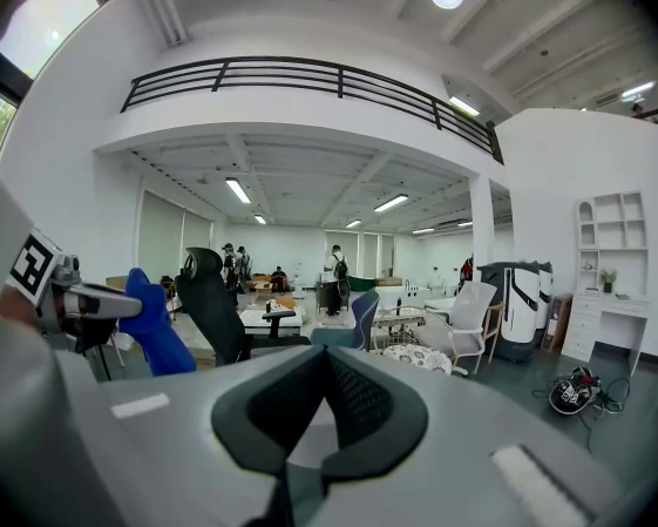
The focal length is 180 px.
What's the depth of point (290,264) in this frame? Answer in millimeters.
5512 mm.
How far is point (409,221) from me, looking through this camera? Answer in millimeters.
5559 mm.
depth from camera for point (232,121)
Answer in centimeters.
131.1 cm.
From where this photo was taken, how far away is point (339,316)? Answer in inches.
164.5 in.
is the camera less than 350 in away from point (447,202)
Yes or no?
Yes.
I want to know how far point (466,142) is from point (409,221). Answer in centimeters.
349.0 cm.
